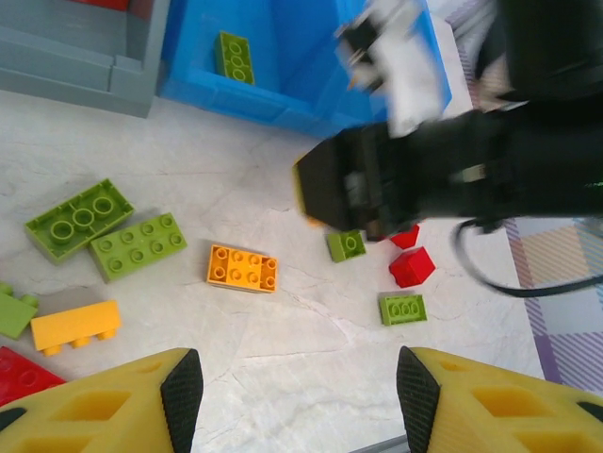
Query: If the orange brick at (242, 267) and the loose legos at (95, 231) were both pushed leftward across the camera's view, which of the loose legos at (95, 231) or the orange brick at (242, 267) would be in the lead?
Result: the loose legos
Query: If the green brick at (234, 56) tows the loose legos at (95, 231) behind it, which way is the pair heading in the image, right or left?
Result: right
